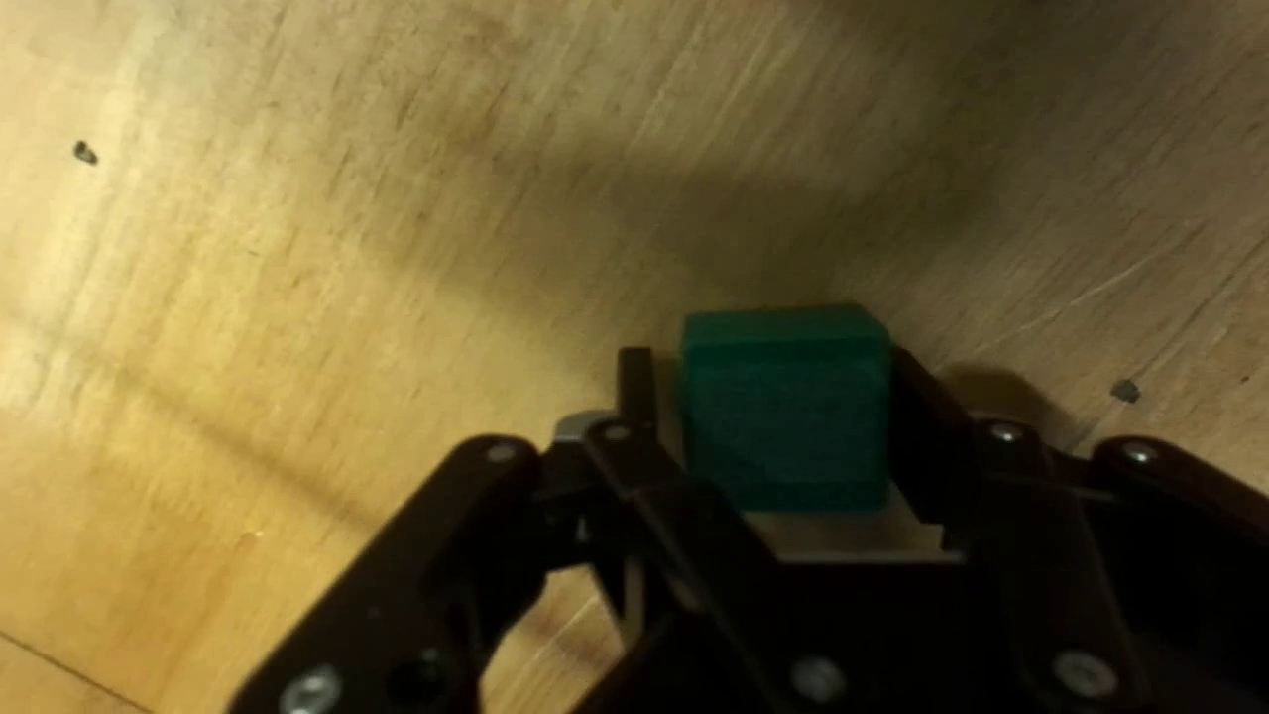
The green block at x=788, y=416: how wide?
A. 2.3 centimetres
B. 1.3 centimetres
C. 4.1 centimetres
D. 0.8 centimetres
C
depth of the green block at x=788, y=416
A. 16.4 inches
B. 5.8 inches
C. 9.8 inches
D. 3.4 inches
B
